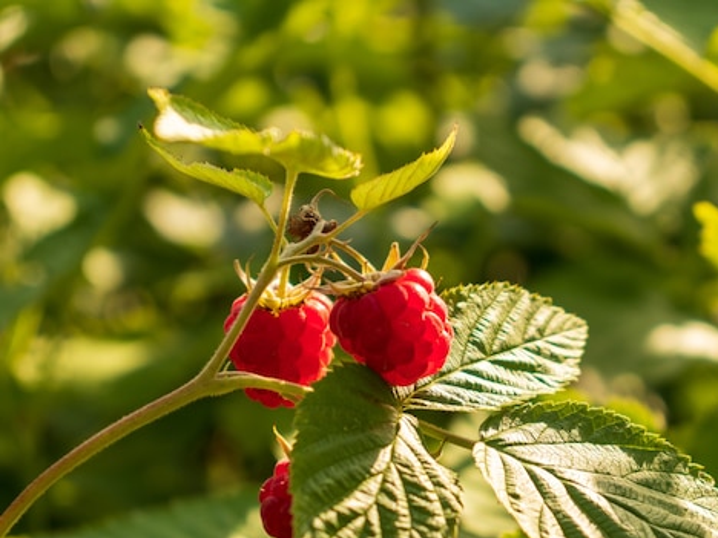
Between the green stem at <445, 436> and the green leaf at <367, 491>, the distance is 1 inch.
